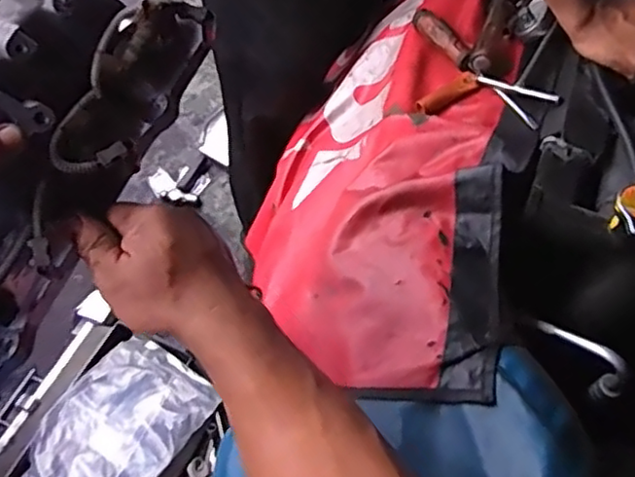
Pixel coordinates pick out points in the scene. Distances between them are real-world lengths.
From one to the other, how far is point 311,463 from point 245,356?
0.240 feet

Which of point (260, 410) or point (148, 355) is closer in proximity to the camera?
point (260, 410)

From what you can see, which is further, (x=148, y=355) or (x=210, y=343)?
(x=148, y=355)

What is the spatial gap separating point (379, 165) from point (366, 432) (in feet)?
1.141

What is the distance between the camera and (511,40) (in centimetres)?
74.1

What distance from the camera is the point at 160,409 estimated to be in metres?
1.378

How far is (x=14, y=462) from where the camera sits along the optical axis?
4.357 feet

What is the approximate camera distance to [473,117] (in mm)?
678

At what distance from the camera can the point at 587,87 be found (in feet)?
2.142

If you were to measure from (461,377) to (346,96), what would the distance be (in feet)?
1.576

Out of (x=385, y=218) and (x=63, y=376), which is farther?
(x=63, y=376)

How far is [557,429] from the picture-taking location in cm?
46.1

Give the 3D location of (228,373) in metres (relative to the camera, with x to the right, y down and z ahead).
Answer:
(-0.053, 0.080, 0.391)

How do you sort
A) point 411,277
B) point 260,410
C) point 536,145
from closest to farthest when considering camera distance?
point 260,410
point 411,277
point 536,145

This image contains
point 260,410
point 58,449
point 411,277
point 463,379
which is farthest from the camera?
point 58,449

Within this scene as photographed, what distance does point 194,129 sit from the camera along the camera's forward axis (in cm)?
196.3

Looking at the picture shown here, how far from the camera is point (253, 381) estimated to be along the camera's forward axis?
38.6cm

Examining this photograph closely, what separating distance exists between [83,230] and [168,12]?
0.151m

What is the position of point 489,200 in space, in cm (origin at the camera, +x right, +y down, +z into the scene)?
(15.8, -3.5, 57.8)

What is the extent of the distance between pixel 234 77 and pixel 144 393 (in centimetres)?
76.9

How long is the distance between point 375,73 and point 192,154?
1.126 metres

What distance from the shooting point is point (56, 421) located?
4.433 ft

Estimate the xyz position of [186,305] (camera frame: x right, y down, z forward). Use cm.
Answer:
(-8.0, 4.1, 40.1)
